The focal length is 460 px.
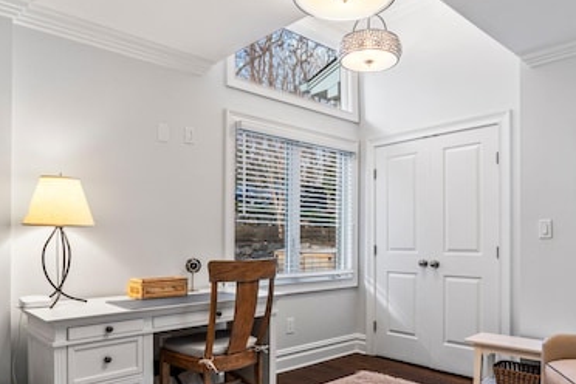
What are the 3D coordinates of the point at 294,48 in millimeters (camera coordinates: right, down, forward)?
(75, -1245, 4191)

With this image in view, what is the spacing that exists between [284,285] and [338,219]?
945 millimetres

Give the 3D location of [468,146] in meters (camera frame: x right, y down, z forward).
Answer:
(1.45, -0.36, 3.65)

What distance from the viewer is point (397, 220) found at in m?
4.11

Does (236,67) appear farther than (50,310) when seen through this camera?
Yes

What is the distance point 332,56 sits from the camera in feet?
14.9

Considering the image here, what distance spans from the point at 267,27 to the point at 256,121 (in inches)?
38.0

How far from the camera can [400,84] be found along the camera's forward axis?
4179 millimetres

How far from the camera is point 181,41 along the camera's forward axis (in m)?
3.09

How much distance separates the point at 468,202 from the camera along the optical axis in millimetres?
3612

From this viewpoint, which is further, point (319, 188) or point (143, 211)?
point (319, 188)

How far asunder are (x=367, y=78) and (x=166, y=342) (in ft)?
9.95

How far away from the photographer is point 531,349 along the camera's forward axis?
103 inches

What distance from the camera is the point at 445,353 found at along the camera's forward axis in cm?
362

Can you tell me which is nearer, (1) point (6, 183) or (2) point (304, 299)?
(1) point (6, 183)

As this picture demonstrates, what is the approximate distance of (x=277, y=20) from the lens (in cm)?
278

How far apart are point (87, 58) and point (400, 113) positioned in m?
2.54

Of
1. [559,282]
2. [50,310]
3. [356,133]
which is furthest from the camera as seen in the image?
[356,133]

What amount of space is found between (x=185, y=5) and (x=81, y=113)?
35.1 inches

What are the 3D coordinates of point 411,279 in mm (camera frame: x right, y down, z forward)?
(1094, 778, 3950)

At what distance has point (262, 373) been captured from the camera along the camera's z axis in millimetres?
2945

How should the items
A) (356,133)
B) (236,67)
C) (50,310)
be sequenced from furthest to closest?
1. (356,133)
2. (236,67)
3. (50,310)

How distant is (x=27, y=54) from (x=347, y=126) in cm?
264
